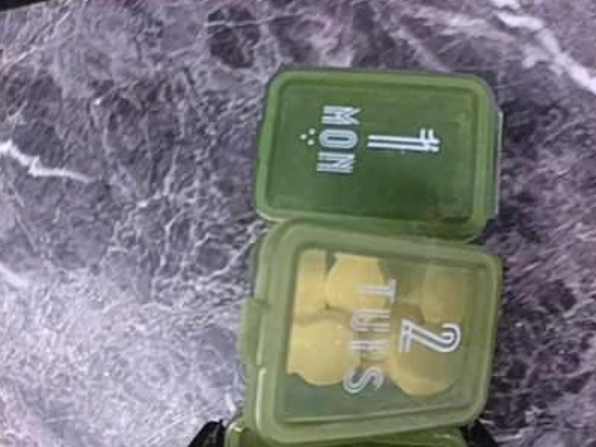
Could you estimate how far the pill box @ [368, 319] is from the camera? 8.0 cm
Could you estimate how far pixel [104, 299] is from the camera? 12.9 cm
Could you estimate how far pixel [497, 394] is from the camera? 11.2 cm
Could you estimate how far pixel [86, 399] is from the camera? 12.8 cm
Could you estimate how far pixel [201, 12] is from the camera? 13.1 cm
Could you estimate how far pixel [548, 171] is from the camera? 11.3 cm
